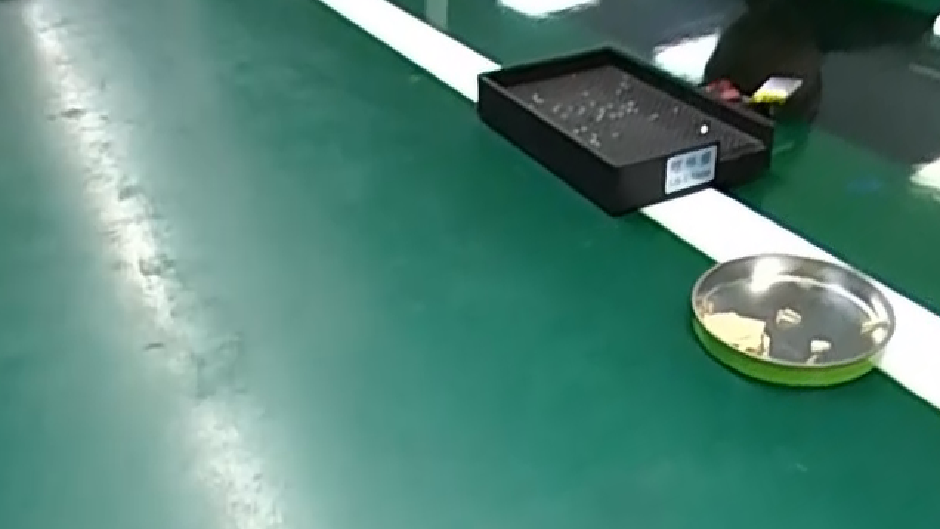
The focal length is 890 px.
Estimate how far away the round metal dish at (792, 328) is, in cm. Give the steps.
Edge pixels: (689, 300), (893, 333)
Physical span ≈ 7.4 cm
Span in pixels = sqrt((893 - 689)^2 + (333 - 300)^2) = 207 px
Depth = focal length * physical span / span in pixels = 890 * 7.4 / 207 = 31.8 cm
